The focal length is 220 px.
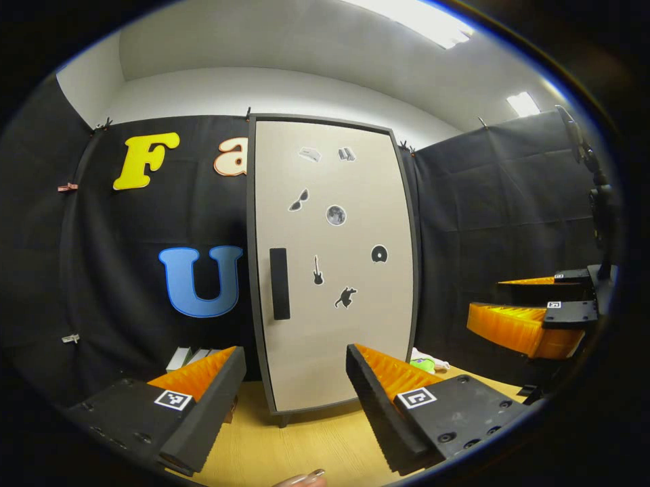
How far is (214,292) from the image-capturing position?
569mm

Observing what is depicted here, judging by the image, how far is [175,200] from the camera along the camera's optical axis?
53.4 centimetres

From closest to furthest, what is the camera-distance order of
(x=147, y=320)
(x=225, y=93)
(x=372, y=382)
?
1. (x=372, y=382)
2. (x=147, y=320)
3. (x=225, y=93)

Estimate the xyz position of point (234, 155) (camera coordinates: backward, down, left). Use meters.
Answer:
(-0.603, -0.326, 0.281)

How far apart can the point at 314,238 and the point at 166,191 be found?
21.73 inches

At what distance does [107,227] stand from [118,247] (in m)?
0.099

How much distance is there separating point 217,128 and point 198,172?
0.675 ft

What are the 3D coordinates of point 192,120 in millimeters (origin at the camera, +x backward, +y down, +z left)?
(-553, -519, 454)

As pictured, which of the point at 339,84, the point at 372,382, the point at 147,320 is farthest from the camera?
the point at 339,84

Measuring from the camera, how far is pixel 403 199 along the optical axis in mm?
361

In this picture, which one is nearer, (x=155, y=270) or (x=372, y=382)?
(x=372, y=382)

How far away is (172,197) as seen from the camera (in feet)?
1.742

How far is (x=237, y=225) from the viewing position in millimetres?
600

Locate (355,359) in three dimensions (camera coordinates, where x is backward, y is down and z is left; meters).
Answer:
(-0.104, 0.073, -0.019)

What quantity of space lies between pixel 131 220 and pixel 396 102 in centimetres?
159.7

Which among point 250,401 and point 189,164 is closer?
point 250,401

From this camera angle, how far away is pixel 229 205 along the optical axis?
0.592m

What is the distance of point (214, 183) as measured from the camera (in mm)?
579

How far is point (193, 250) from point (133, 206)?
282 millimetres

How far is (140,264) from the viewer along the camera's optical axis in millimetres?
484

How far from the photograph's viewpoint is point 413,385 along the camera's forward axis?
0.069 meters

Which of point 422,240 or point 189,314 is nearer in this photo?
point 189,314

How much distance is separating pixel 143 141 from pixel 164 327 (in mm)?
754
